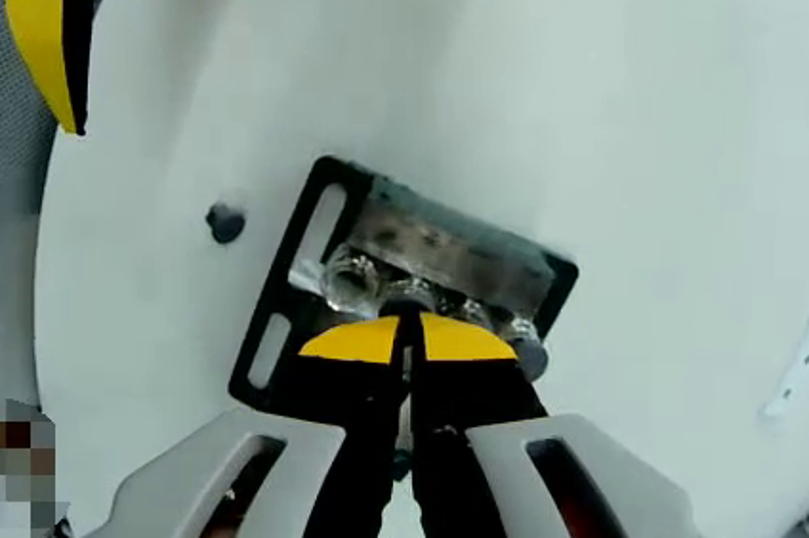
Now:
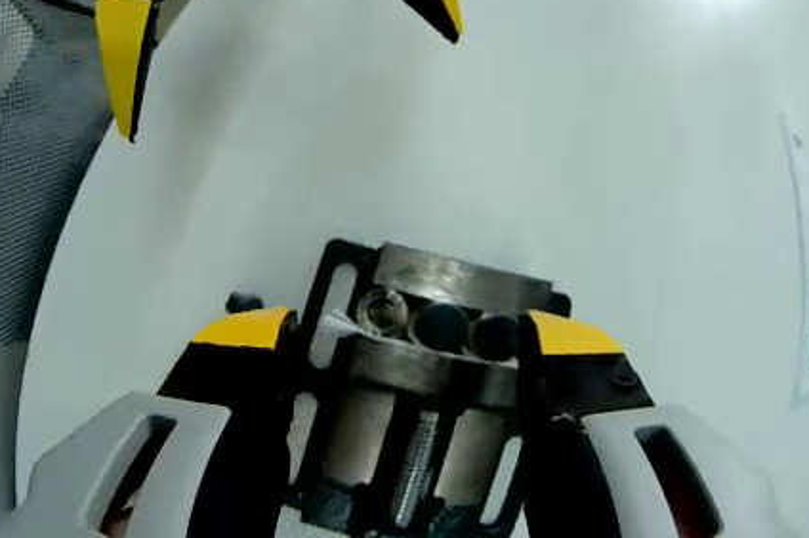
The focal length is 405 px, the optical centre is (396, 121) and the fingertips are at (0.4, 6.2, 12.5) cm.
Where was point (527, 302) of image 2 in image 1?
[516, 289]
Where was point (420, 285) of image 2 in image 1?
[400, 253]
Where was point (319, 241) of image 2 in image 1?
[310, 157]
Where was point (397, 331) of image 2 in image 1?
[365, 305]
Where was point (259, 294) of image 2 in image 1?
[245, 208]
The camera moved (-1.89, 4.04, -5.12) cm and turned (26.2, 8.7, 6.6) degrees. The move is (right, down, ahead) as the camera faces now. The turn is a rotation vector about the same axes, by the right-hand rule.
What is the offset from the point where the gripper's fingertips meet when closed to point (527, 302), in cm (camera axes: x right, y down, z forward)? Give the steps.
Match in image 1: (516, 289)
Lens distortion: significant, but it mostly cancels in the depth
Without the rotation = (516, 289) rotated by (-26.2, -8.7, -6.6) degrees = (519, 545)
Parallax in y = 545 - 302 = 243 px
Pixels from centre = 545 - 121 = 424 px
Depth = (focal length * move down - pixels from centre * move ahead) / parallax = (405 * 4.04 - 424 * (-5.12)) / 243 = (1636.2 - (-2170.88)) / 243 = 3807.08 / 243 = 15.7 cm
Right of the camera ~ 5.7 cm
Down from the camera ~ 7.9 cm
Offset = (right, down, depth) - fingertips = (5.7, 7.9, 15.7) - (0.4, 6.2, 12.5) = (5.3, 1.7, 3.2) cm
Would the fingertips close on that exact spot? no
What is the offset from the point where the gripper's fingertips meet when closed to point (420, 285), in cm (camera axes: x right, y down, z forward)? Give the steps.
Match in image 1: (400, 253)
Lens distortion: small
Without the rotation = (400, 253) rotated by (-26.2, -8.7, -6.6) degrees = (362, 520)
Parallax in y = 520 - 285 = 235 px
Pixels from centre = 520 - 121 = 399 px
Depth = (focal length * move down - pixels from centre * move ahead) / parallax = (405 * 4.04 - 399 * (-5.12)) / 235 = (1636.2 - (-2042.88)) / 235 = 3679.08 / 235 = 15.7 cm
Right of the camera ~ 1.0 cm
Down from the camera ~ 6.8 cm
Offset = (right, down, depth) - fingertips = (1.0, 6.8, 15.7) - (0.4, 6.2, 12.5) = (0.6, 0.6, 3.2) cm
Would the fingertips close on that exact spot? no
